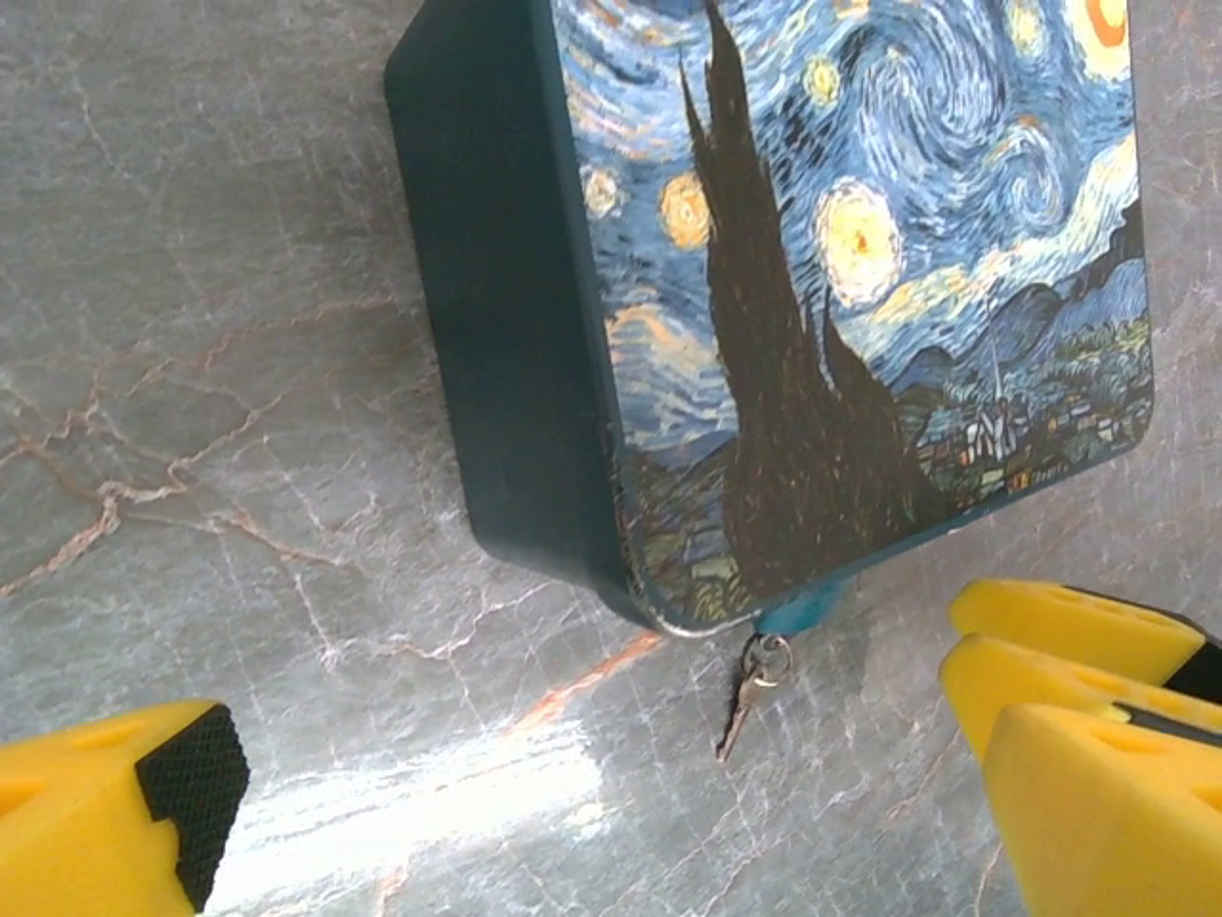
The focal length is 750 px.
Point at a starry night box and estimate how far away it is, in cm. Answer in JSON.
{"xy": [783, 272], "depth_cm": 12.9}
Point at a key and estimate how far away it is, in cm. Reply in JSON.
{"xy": [770, 654], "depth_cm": 23.1}
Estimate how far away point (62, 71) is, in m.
0.14
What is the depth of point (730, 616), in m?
0.12
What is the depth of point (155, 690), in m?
0.15
